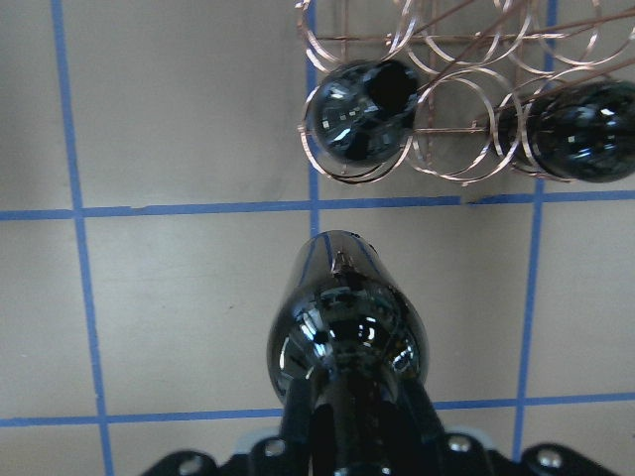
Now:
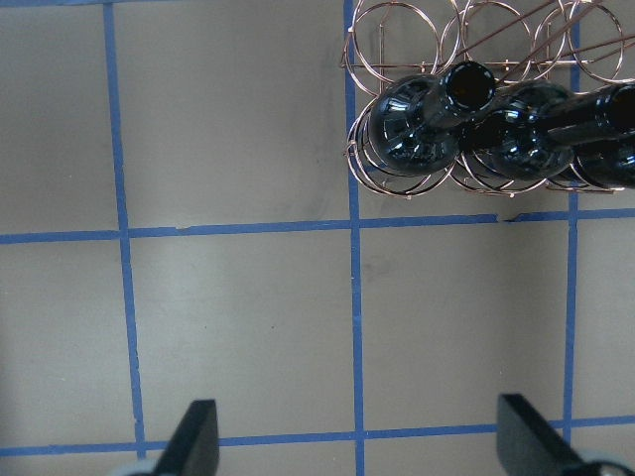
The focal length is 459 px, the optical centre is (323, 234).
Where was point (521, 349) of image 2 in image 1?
[479, 331]
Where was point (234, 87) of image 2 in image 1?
[187, 61]
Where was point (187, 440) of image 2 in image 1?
on the gripper
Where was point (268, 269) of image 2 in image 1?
[226, 249]
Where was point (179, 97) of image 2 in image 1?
[129, 71]
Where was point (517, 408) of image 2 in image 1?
on the gripper
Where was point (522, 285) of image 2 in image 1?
[482, 268]
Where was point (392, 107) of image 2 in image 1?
[333, 94]
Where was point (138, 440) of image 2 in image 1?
[100, 414]
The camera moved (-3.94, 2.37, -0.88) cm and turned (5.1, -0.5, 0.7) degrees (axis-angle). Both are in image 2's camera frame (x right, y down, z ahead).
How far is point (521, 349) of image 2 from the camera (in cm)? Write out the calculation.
Same point in image 1: (479, 331)
Lens distortion: small
Without the rotation = (479, 331) rotated by (-5.1, 0.5, -0.7) degrees = (489, 373)
Parallax in x = 489 - 521 = -32 px
Pixels from centre = 489 - 323 = 166 px
Depth = (focal length × move right - pixels from centre × move ahead) / parallax = (459 × (-3.94) - 166 × (-0.88)) / (-32) = (-1808.46 - (-146.08)) / (-32) = -1662.38 / (-32) = 51.9 cm
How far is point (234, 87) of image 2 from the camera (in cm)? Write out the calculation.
Same point in image 1: (187, 61)
Lens distortion: small
Without the rotation = (187, 61) rotated by (-5.1, 0.5, -0.7) degrees = (193, 108)
Parallax in x = 193 - 234 = -41 px
Pixels from centre = 193 - 323 = -130 px
Depth = (focal length × move right - pixels from centre × move ahead) / parallax = (459 × (-3.94) - (-130) × (-0.88)) / (-41) = (-1808.46 - 114.4) / (-41) = -1922.86 / (-41) = 46.9 cm
